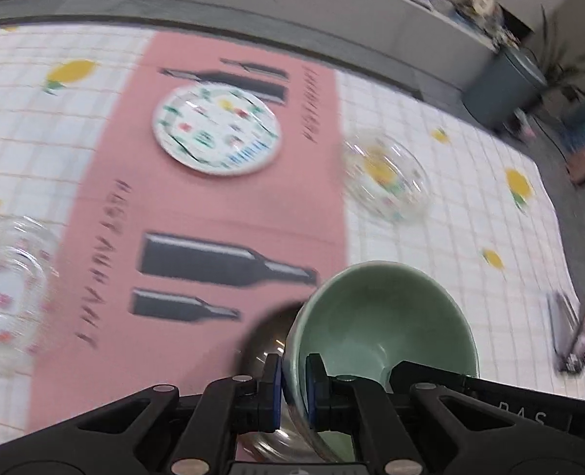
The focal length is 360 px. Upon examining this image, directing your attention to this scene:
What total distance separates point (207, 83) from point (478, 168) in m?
0.450

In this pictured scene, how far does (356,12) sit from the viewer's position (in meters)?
1.253

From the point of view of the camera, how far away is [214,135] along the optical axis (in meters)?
0.391

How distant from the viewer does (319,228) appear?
1.264 ft

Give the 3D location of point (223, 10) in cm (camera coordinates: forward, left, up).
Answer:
(122.0, 27.3, 90.9)

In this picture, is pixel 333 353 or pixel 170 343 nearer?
pixel 333 353

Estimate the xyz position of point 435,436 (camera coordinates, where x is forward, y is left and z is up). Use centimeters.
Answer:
(7.0, -3.3, -4.6)

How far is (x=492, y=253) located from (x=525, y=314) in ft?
0.345

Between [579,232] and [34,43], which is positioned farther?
[579,232]

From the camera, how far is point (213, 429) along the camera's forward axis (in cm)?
7.0

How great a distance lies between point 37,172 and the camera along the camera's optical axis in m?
0.304

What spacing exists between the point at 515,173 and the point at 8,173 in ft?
2.646

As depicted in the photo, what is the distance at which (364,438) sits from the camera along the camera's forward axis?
0.069 meters

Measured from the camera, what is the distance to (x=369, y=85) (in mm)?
552

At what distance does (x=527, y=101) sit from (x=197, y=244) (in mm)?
1619

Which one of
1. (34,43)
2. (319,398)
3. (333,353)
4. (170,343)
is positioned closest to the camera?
(319,398)

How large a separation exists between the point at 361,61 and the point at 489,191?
3.328 ft

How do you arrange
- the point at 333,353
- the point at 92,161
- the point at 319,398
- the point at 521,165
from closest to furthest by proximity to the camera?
the point at 319,398, the point at 333,353, the point at 92,161, the point at 521,165

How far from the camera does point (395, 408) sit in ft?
0.284

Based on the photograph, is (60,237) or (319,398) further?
(60,237)

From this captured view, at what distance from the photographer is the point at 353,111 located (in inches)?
19.75

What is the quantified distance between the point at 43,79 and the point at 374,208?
18.10 inches

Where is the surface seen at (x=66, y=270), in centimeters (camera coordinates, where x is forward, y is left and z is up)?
(27.5, 19.9, -2.4)
